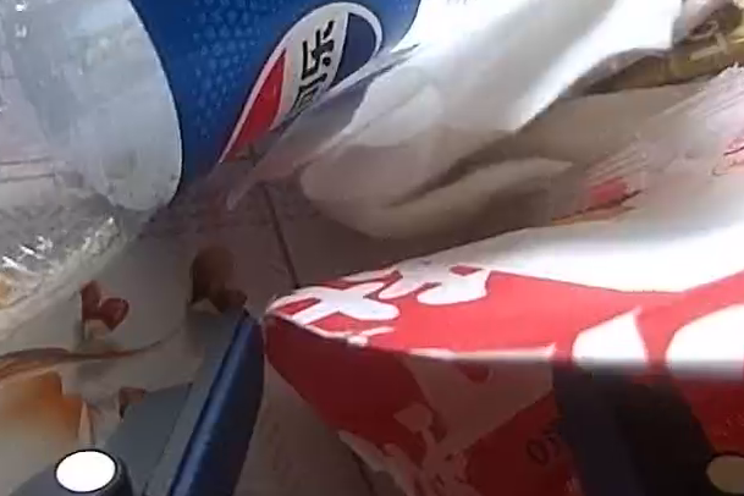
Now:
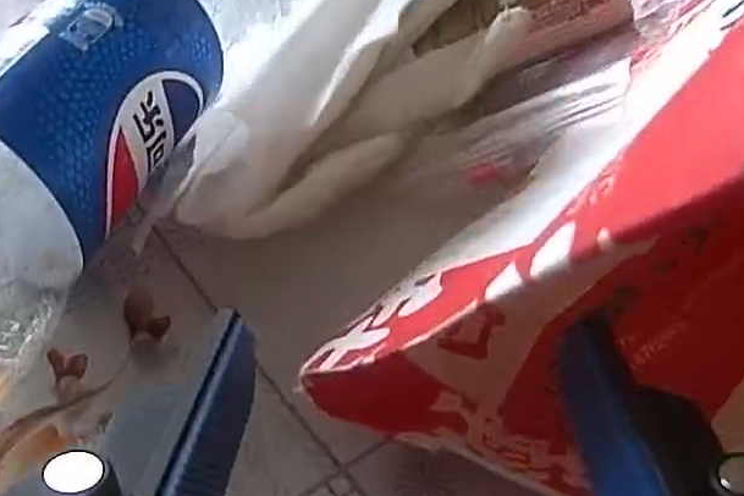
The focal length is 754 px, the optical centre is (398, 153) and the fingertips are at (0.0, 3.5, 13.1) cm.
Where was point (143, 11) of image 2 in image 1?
out of view
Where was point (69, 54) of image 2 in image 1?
out of view
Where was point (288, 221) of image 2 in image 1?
[419, 227]
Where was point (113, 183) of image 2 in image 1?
[249, 111]
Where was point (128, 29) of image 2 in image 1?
out of view
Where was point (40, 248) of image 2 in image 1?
[124, 150]
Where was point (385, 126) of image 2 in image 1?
[555, 150]
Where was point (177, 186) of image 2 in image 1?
[316, 143]
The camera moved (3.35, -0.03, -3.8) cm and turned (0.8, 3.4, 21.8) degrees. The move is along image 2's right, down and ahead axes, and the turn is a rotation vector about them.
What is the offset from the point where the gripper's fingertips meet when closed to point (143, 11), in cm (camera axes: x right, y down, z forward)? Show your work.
In image 1: out of view, so can't triangulate
Depth by eye ~ 19.2 cm
Right of the camera ~ -6.9 cm
Down from the camera ~ -3.8 cm
Offset = (right, down, depth) - fingertips = (-6.9, -3.8, 19.2) - (0.0, 3.5, 13.1) = (-6.9, -7.3, 6.1) cm
Between the fingers? no
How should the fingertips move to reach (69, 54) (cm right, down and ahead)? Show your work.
In image 1: out of view, so can't triangulate
Depth by eye ~ 17.3 cm
Right of the camera ~ -8.2 cm
Down from the camera ~ -2.5 cm
Offset = (right, down, depth) - fingertips = (-8.2, -2.5, 17.3) - (0.0, 3.5, 13.1) = (-8.2, -6.0, 4.2) cm
Between the fingers? no
